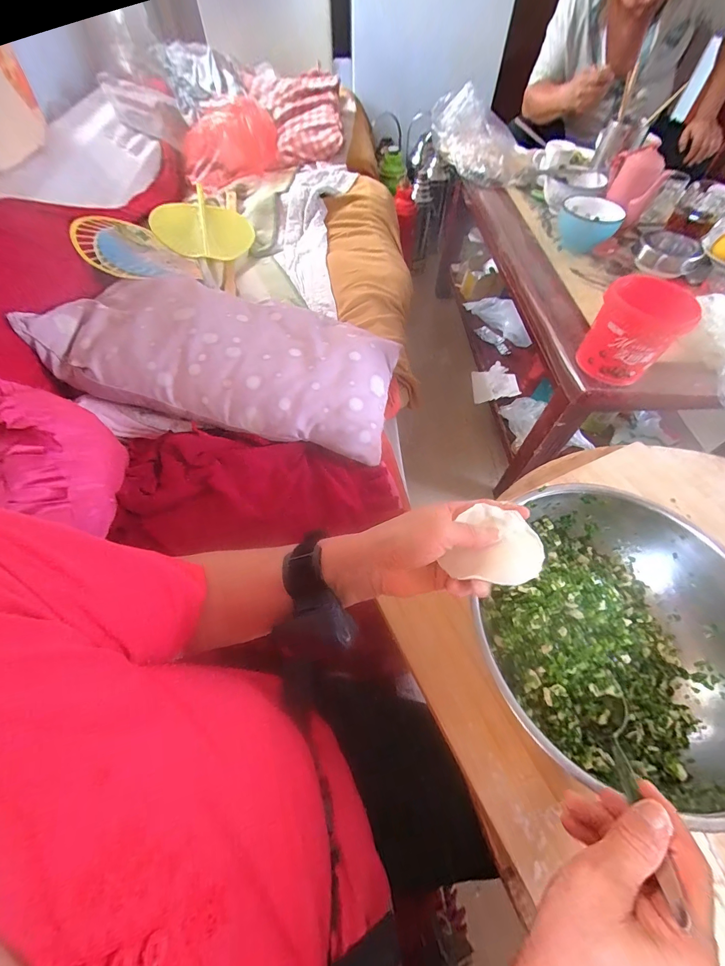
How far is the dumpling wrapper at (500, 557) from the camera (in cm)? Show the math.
Opposite edges: (437, 559), (544, 559)
Actual size ≈ 8.9 cm
Size in pixels = 544 - 437 = 107 px
Focal length ≈ 370 px
Distance from the camera = focal length * actual size / size in pixels = 370 * 8.9 / 107 = 30.8 cm
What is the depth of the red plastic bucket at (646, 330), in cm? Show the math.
Opposite edges: (581, 371), (678, 283)
Actual size ≈ 21.8 cm
Size in pixels = sqrt((678 - 581)^2 + (371 - 283)^2) = 131 px
Distance from the camera = focal length * actual size / size in pixels = 370 * 21.8 / 131 = 61.6 cm
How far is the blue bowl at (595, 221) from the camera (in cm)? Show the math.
Opposite edges: (557, 217), (625, 217)
Actual size ≈ 16.5 cm
Size in pixels = 625 - 557 = 68 px
Distance from the camera = focal length * actual size / size in pixels = 370 * 16.5 / 68 = 89.8 cm
